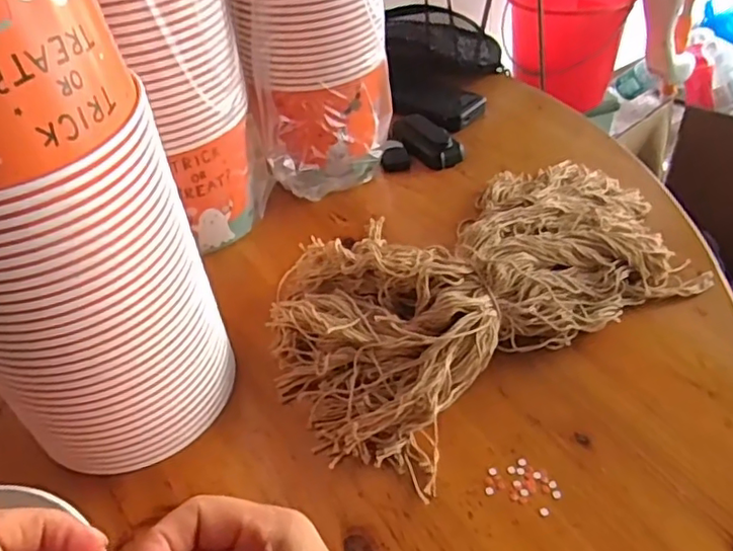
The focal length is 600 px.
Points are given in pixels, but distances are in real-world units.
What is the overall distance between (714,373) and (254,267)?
43.0cm

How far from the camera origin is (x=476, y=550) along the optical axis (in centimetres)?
39.4

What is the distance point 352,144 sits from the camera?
680 mm

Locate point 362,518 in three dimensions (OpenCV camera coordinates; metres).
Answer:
(-0.002, 0.167, 0.415)

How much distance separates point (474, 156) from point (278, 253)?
0.900ft

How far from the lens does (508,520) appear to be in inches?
16.00

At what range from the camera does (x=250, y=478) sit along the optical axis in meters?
0.445

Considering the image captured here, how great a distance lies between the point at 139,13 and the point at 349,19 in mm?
207

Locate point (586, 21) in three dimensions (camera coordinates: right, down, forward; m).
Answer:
(0.534, -0.615, 1.459)

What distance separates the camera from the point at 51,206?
36.0 centimetres

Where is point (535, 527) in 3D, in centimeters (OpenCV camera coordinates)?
(11.2, 16.7, 40.1)

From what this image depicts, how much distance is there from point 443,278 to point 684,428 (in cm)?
21.3

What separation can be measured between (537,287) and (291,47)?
32.5 cm

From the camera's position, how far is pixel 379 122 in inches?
27.43

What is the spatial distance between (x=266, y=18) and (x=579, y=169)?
0.350 metres

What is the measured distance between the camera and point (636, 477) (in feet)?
1.388

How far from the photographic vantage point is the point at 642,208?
24.82 inches

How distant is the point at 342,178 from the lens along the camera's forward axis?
27.27 inches

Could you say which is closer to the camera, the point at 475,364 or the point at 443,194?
the point at 475,364

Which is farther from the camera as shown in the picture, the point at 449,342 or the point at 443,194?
the point at 443,194

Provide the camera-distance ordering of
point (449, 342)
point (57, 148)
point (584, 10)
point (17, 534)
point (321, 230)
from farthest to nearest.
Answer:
point (584, 10)
point (321, 230)
point (449, 342)
point (57, 148)
point (17, 534)

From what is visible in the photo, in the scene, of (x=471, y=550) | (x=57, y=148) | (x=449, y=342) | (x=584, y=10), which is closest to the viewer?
(x=57, y=148)

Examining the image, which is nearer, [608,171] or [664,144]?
[608,171]
